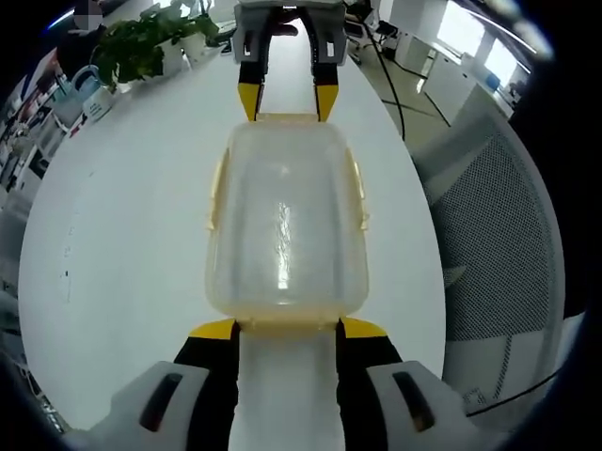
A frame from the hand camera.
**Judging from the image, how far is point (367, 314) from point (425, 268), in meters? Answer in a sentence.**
The 3D distance between point (367, 314) and point (425, 268) comes to 0.095 meters.

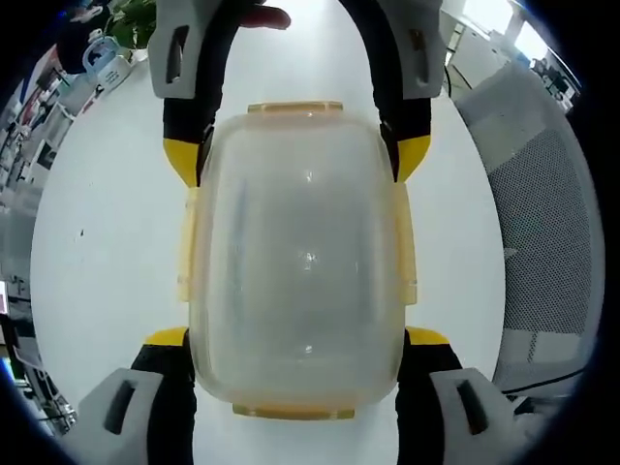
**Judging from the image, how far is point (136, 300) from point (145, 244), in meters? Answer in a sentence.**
The 3D distance between point (136, 300) and point (145, 244) comes to 0.065 meters.

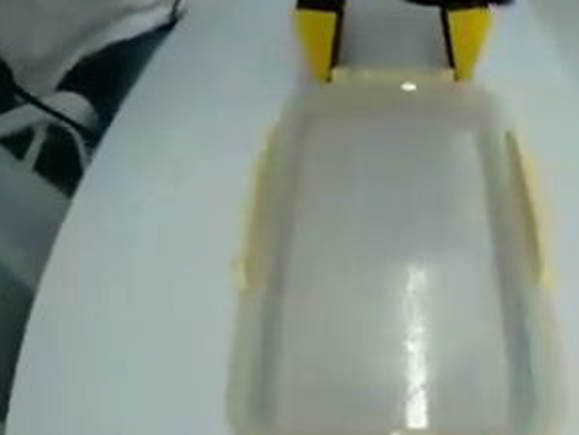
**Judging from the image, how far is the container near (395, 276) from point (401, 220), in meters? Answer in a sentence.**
The 3D distance between the container near (395, 276) and point (401, 220) comes to 0.026 meters.

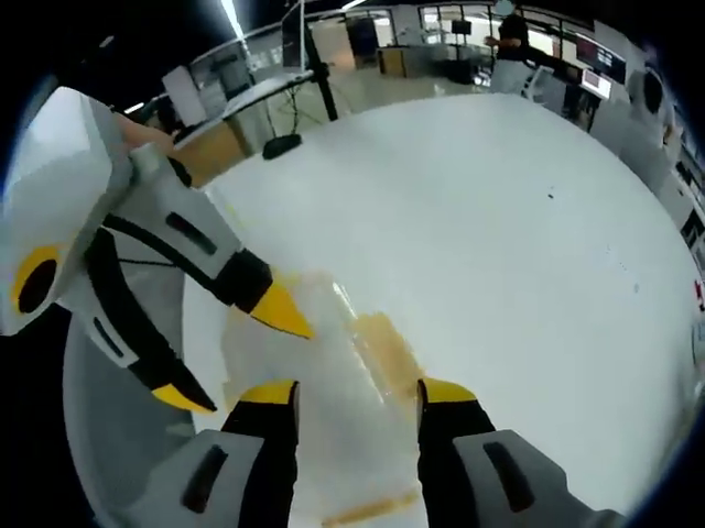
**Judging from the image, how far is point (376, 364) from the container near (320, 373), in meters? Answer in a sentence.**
The 3D distance between point (376, 364) and the container near (320, 373) comes to 0.054 meters.

